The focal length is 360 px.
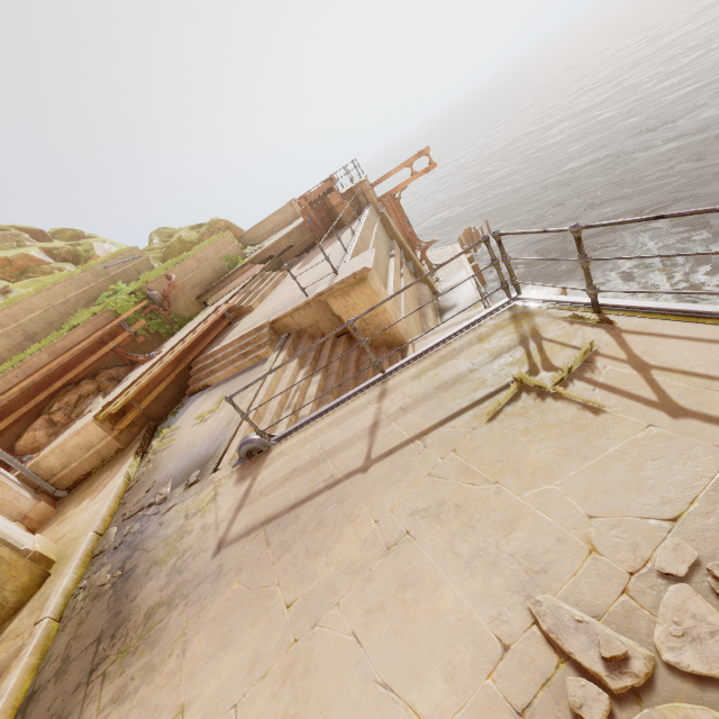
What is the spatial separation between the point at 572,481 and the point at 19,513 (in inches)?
401

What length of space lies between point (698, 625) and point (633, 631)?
0.28m

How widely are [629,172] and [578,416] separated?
30769 mm

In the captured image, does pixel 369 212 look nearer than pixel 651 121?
Yes

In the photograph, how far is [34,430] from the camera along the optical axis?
909 centimetres

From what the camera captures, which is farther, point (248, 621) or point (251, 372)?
point (251, 372)

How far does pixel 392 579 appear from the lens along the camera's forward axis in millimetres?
2779

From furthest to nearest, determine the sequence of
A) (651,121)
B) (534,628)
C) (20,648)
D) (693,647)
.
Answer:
(651,121)
(20,648)
(534,628)
(693,647)

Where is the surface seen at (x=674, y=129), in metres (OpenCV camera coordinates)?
(23.27, -16.97, 26.55)

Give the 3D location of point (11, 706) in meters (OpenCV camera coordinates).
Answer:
(-3.72, 3.71, 3.84)

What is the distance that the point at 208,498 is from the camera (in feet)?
17.1

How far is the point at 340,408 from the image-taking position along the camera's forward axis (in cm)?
520

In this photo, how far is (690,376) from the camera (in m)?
2.77

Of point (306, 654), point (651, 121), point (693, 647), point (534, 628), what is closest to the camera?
point (693, 647)

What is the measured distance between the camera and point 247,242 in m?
21.2

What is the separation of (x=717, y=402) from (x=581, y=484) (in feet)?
3.59

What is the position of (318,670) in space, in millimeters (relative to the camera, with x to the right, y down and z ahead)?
(-291, 2201, 2547)

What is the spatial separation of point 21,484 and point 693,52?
220 ft

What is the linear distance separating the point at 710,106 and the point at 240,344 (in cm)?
3806

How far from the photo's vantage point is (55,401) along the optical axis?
9.82 m

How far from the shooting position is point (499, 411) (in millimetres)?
3533

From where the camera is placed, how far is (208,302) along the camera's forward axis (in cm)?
1444
